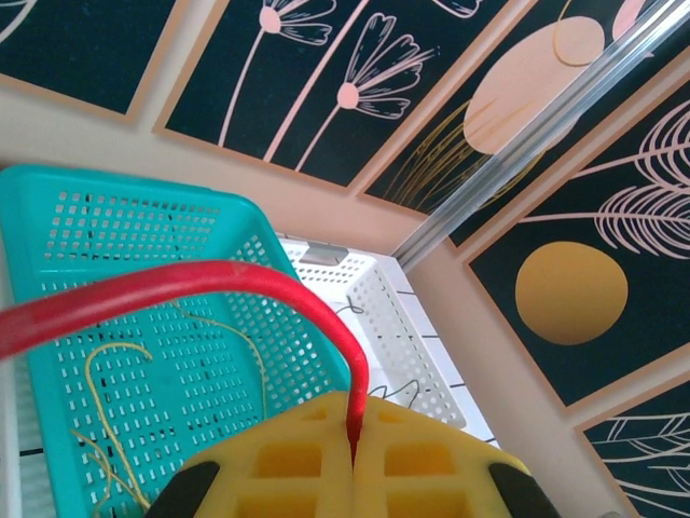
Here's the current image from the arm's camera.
the spot at column 585, row 51 range from camera ... 67 centimetres
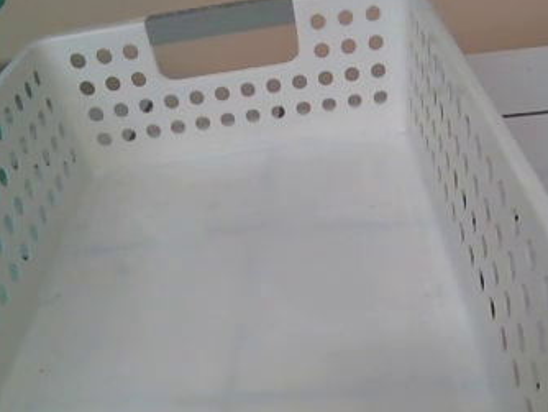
the spot at column 517, row 59 range from camera ... 44 centimetres
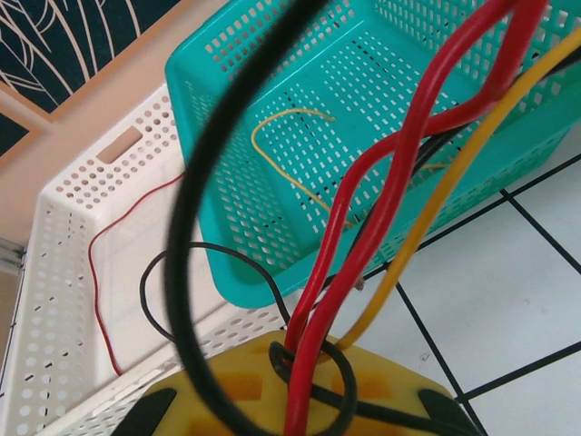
the spot at column 107, row 252 range from camera ... 47 centimetres
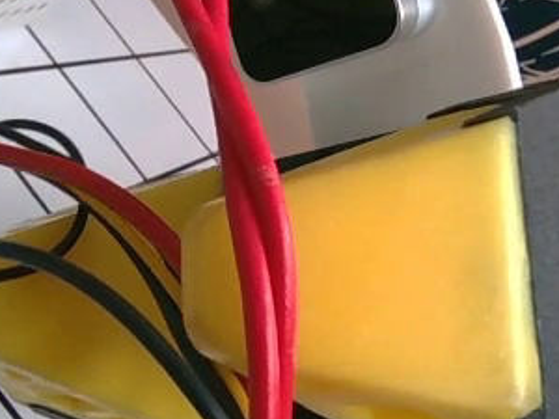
the spot at column 135, row 92 range from camera ... 55 centimetres
